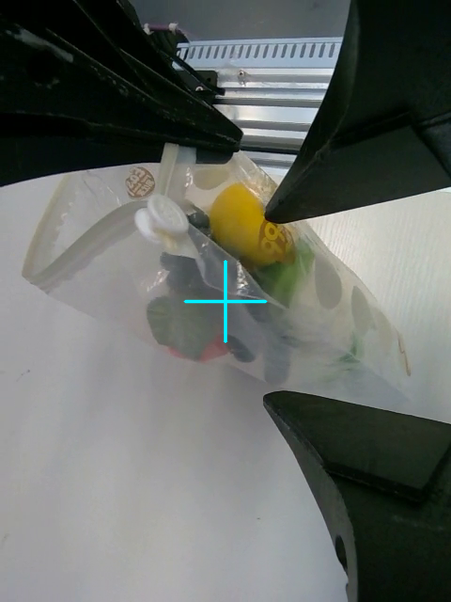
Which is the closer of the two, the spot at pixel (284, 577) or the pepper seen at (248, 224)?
the pepper seen at (248, 224)
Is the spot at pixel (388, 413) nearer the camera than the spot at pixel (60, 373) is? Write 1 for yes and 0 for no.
1
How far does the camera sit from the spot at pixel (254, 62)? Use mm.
around 439mm
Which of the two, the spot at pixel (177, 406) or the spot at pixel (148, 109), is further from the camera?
the spot at pixel (177, 406)
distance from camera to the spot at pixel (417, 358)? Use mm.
around 328mm
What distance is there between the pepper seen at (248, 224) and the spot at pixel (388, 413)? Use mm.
around 84mm
